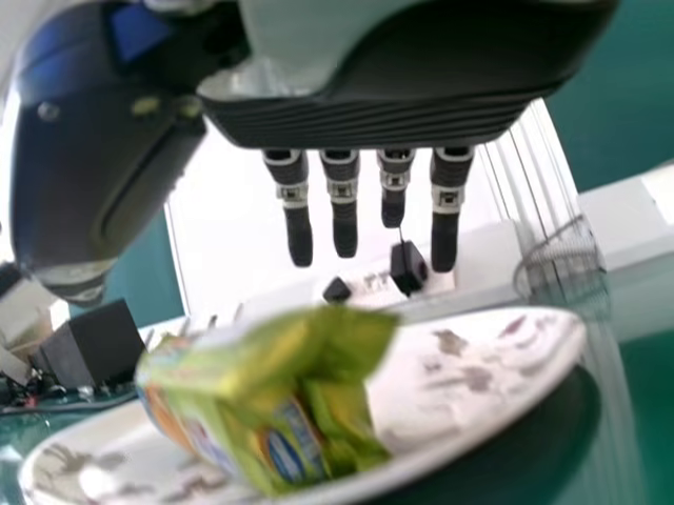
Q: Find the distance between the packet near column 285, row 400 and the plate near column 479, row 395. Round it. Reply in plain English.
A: That's roughly 0.09 meters.
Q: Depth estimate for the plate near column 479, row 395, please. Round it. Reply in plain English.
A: That's 0.14 meters.
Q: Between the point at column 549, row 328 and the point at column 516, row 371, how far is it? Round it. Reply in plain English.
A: Roughly 0.04 meters in a straight line.
